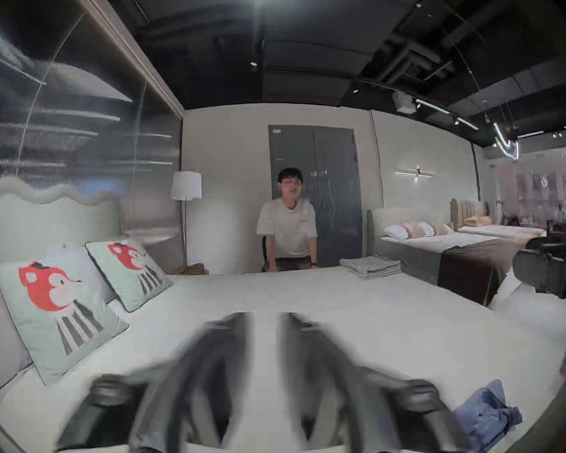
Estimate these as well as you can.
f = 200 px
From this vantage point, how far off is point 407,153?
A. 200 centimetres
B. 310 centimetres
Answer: B. 310 centimetres
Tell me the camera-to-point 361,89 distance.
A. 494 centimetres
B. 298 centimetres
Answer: B. 298 centimetres
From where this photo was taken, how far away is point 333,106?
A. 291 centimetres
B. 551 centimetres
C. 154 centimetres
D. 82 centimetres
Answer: A. 291 centimetres
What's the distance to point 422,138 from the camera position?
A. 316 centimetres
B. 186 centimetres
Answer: A. 316 centimetres
